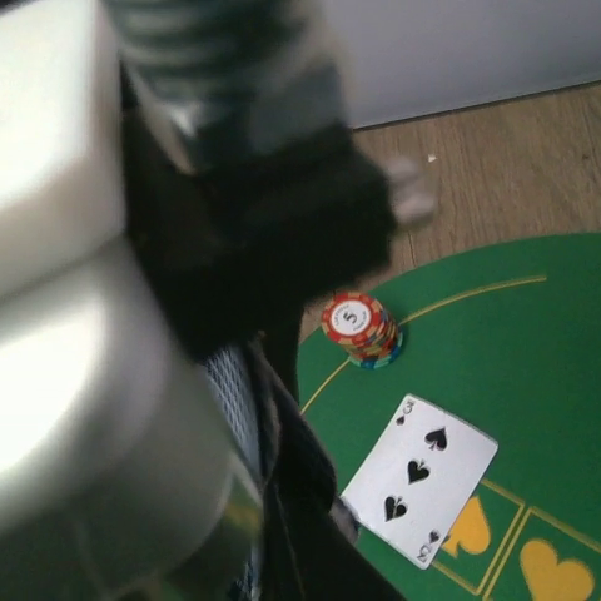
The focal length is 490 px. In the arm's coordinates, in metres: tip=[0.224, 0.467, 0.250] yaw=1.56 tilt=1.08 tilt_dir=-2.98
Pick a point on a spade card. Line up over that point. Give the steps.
Spade card: pixel (422, 470)
Where the gripper would land: (363, 584)
Error right in the picture ≈ 0.043 m
Error up in the picture ≈ 0.059 m
Picture right, in the arm's axes = (cos(yaw), sin(yaw)) = (cos(1.56), sin(1.56)) = (0.011, 1.000)
Picture up, in the arm's axes = (-sin(yaw), cos(yaw)) = (-1.000, 0.011)
Move = error right × picture right + error up × picture up = 0.043 × (0.011, 1.000) + 0.059 × (-1.000, 0.011) = (-0.059, 0.044) m
Goal = tip + move = (0.224, 0.467) + (-0.059, 0.044) = (0.165, 0.511) m
Distance to move = √((-0.059)² + 0.044²) = 0.074 m
Lined up to begin with (within 0.02 m)? 0.074 ≥ 0.02, so no
